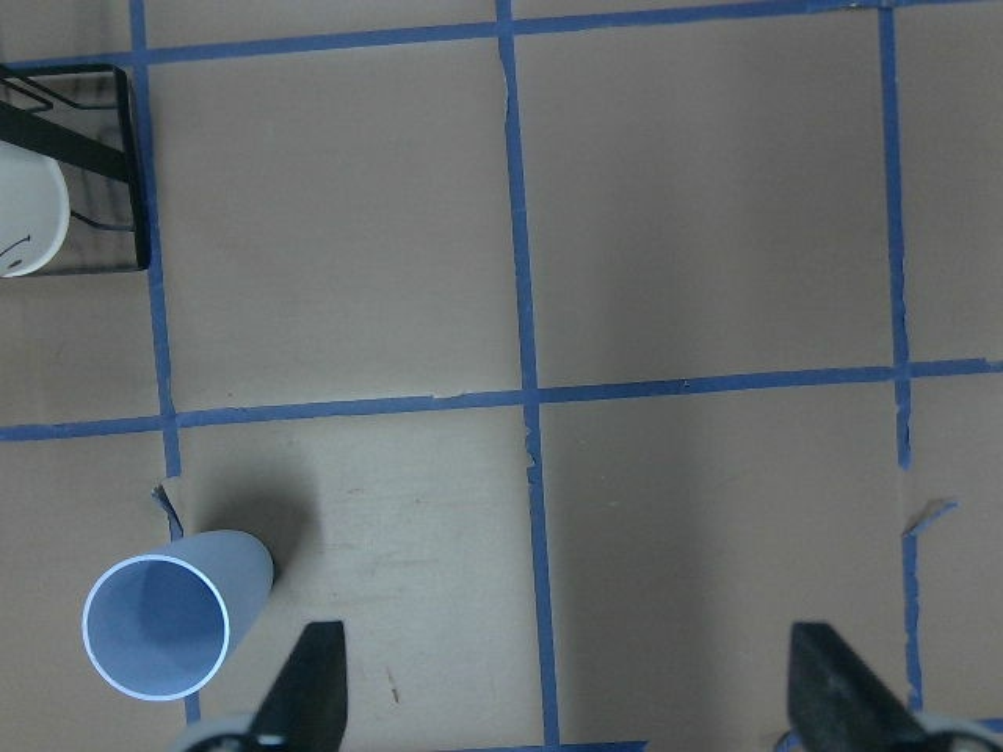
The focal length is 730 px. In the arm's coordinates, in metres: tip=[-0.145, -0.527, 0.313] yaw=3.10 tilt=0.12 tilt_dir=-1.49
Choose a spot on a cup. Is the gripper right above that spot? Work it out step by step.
Cup: at (173, 610)
Going straight down, the gripper lands at: (536, 470)
Offset right in the picture ≈ -0.231 m
Offset up in the picture ≈ -0.082 m
Picture right, in the arm's axes = (cos(yaw), sin(yaw)) = (cos(3.10), sin(3.10)) = (-0.999, 0.042)
Picture up, in the arm's axes = (-sin(yaw), cos(yaw)) = (-0.042, -0.999)
Move = offset right × picture right + offset up × picture up = -0.231 × (-0.999, 0.042) + (-0.082) × (-0.042, -0.999) = (0.234, 0.072) m
New position = tip + move = (-0.145, -0.527) + (0.234, 0.072) = (0.089, -0.455) m
Length of the move = √(0.234² + 0.072²) = 0.245 m
Lined up (within 0.02 m)? 0.245 ≥ 0.02, so no
